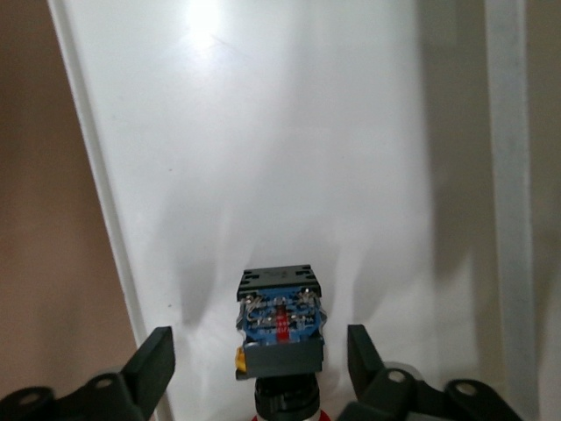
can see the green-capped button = NO
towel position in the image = no towel in this image
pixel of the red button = (280, 329)
